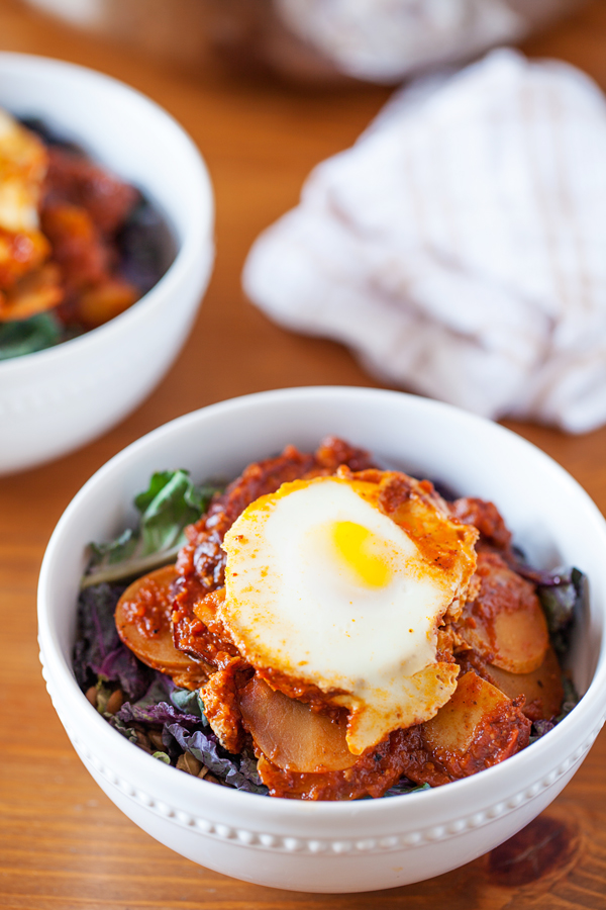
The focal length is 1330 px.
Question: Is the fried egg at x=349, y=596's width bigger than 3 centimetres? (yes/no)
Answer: yes

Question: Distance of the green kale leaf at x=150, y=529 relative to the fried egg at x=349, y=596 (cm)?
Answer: I get 7.5 centimetres.

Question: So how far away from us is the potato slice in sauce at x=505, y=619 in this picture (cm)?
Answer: Maybe 34.6 centimetres.

